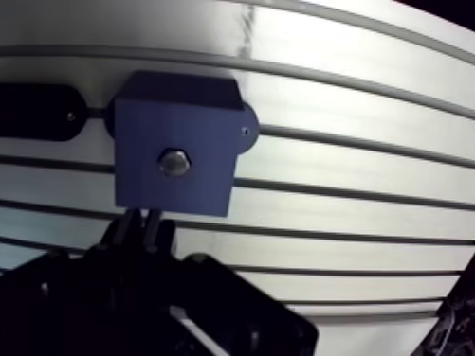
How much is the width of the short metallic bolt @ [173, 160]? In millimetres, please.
19 mm
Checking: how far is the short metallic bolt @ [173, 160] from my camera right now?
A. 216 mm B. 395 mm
A
